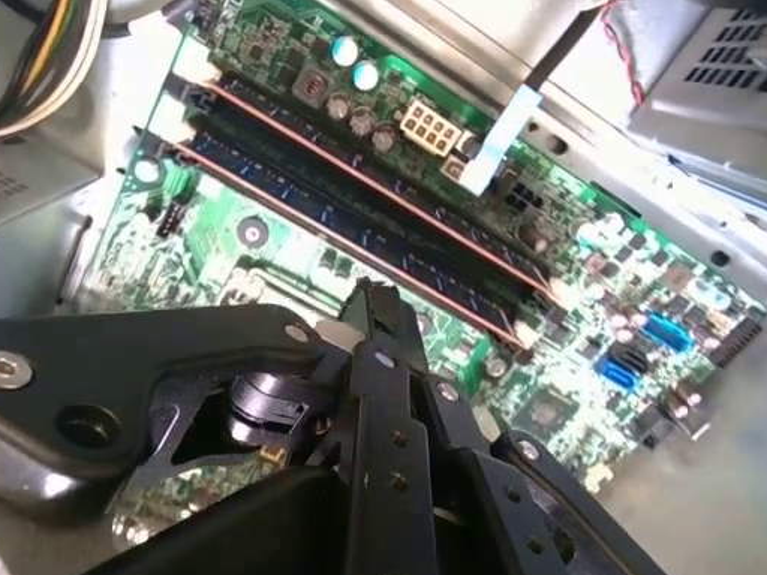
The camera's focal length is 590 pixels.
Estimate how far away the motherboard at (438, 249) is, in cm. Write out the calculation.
Physical size ≈ 24.3 cm
Edge pixels: (145, 131), (724, 364)
Size in pixels = sqrt((724 - 145)^2 + (364 - 131)^2) = 624 px
Depth = focal length * physical size / size in pixels = 590 * 24.3 / 624 = 23.0 cm
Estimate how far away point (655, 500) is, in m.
0.25
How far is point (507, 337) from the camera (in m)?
0.21
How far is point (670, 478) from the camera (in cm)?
24.8
